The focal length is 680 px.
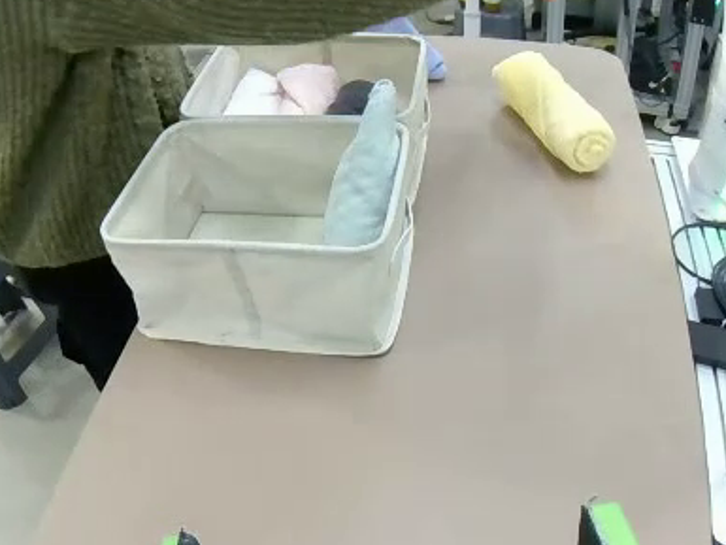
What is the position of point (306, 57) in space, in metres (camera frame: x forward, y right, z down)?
(0.935, -0.077, -0.305)

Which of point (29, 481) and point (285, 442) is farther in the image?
point (29, 481)

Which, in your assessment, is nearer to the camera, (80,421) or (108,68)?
(108,68)

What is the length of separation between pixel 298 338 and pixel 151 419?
16.5cm

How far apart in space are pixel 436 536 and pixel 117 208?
437 millimetres

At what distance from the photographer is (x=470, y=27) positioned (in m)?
2.583

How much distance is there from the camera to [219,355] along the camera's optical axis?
68.6 cm

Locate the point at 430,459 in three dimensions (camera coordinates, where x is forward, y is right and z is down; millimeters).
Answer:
(588, 61, 164)

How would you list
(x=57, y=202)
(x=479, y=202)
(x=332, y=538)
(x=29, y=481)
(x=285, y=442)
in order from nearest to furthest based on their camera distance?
(x=332, y=538) < (x=285, y=442) < (x=57, y=202) < (x=479, y=202) < (x=29, y=481)

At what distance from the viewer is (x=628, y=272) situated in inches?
29.27

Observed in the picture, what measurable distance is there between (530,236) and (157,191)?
0.431 meters

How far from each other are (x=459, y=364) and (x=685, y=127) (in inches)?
94.60

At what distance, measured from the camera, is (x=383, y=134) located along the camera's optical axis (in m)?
0.665

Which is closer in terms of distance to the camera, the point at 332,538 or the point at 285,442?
the point at 332,538

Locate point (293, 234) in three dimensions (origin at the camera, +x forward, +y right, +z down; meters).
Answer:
(0.811, -0.082, -0.045)

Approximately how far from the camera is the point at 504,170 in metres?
0.890

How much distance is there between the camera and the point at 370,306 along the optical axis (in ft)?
2.055

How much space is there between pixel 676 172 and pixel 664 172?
0.023m

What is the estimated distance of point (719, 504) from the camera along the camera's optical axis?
67.8cm

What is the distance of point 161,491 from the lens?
574mm

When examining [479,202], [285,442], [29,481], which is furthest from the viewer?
[29,481]

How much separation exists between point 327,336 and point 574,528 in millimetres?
294

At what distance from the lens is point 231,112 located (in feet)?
2.993
